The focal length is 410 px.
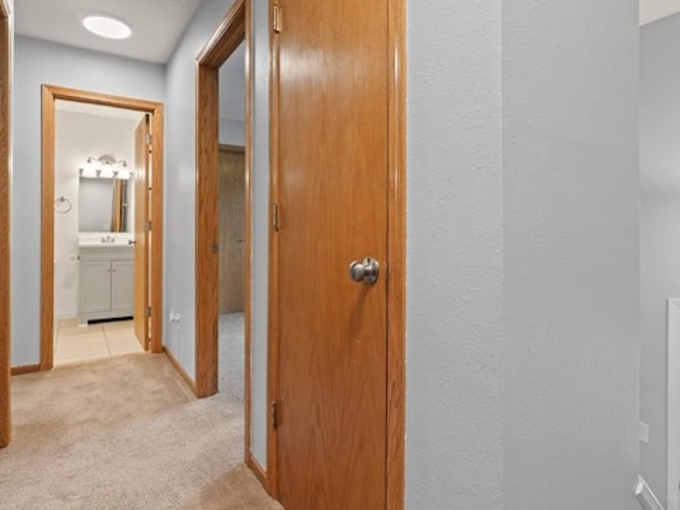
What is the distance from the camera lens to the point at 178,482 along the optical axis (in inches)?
69.0

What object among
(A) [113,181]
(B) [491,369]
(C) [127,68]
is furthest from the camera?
(A) [113,181]

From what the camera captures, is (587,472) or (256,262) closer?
(587,472)

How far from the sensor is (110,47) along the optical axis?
3216mm

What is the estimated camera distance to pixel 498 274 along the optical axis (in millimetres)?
777

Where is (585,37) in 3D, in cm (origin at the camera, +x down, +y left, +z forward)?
(-47, -53, 90)

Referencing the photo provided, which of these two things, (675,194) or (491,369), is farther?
(675,194)

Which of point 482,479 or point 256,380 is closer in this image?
point 482,479

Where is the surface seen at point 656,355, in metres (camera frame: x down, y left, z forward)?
(0.65, -2.07, 2.83)

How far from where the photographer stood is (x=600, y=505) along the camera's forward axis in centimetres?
96

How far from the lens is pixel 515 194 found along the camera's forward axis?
0.79m

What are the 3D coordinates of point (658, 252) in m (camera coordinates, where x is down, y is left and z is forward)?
(-0.02, -2.06, 2.79)

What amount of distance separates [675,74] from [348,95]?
271 centimetres

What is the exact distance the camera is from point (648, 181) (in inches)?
112

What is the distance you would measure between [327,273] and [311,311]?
0.17 meters

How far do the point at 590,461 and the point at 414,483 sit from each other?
380 millimetres

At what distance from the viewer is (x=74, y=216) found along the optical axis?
5055mm

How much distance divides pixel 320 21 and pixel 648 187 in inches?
103

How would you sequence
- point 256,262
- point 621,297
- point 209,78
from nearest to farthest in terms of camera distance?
point 621,297, point 256,262, point 209,78

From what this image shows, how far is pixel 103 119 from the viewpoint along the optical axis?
16.9ft

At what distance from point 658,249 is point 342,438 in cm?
264

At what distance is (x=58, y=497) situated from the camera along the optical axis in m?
1.63

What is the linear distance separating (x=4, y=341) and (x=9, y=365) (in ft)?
0.40
